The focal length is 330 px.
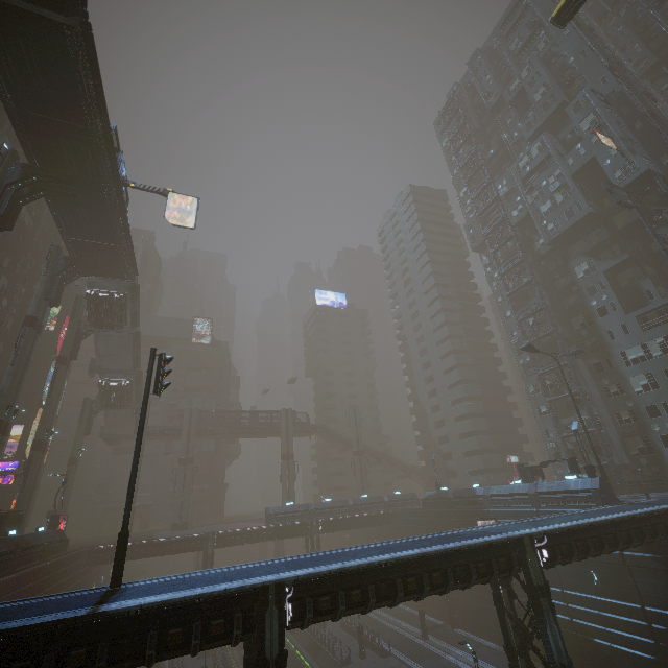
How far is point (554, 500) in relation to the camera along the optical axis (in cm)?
2952

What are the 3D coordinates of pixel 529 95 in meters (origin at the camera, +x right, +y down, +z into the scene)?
(29.53, -35.99, 50.41)

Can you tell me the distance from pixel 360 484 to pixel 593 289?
4749 cm

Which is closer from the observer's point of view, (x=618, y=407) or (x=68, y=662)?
(x=68, y=662)

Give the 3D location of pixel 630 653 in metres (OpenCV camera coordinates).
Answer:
(20.82, 22.43, 23.42)

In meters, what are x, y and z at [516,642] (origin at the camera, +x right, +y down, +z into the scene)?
(9.85, 16.68, 18.06)

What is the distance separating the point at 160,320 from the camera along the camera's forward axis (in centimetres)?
7769

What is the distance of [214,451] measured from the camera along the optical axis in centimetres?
6819

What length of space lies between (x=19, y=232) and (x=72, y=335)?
13566 millimetres

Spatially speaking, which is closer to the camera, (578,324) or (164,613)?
(164,613)

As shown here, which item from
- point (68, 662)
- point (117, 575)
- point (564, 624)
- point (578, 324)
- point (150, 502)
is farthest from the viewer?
point (150, 502)

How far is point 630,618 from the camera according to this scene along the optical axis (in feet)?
78.0

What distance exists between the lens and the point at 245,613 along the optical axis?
39.3ft

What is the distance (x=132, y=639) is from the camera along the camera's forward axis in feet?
34.8

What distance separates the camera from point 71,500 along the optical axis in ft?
212

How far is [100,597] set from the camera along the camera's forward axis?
11.8m

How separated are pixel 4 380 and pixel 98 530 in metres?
46.4

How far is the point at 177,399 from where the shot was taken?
6981cm

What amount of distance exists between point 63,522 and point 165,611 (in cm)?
4380

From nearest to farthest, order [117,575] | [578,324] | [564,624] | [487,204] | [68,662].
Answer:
1. [68,662]
2. [117,575]
3. [564,624]
4. [578,324]
5. [487,204]

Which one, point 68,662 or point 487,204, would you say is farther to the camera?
point 487,204

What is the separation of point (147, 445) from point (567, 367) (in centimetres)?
7308

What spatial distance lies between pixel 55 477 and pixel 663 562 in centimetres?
8930
